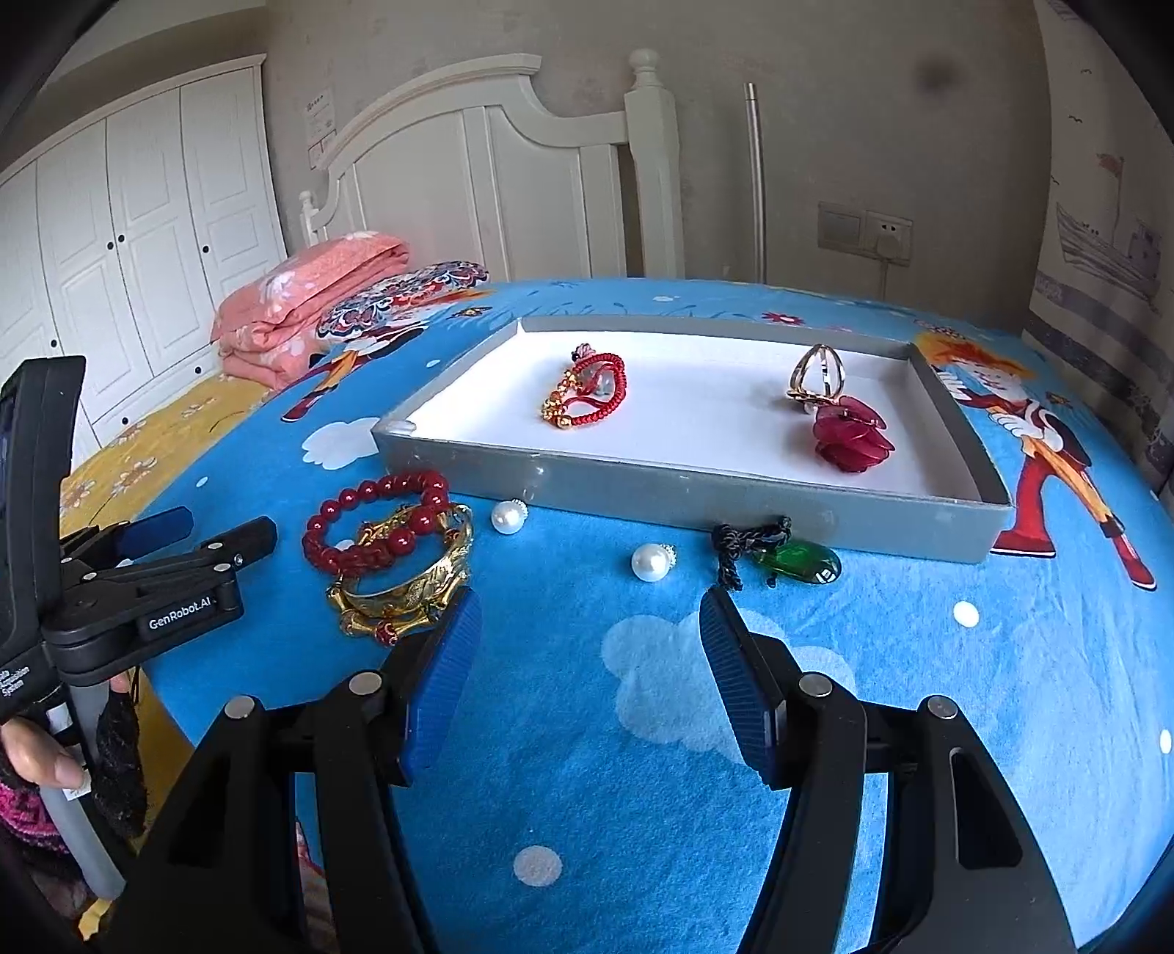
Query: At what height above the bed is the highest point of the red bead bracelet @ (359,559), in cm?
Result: 1.5 centimeters
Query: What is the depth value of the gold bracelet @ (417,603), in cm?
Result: 15.0 centimeters
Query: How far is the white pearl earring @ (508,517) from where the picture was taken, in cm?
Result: 18.3 centimeters
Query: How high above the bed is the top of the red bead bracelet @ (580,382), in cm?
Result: 2.1 centimeters
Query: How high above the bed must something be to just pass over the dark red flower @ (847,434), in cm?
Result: 2.6 centimeters
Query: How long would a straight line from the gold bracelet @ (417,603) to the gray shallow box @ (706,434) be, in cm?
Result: 16.0 centimeters
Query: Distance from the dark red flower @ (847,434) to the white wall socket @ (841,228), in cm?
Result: 69.1 centimeters
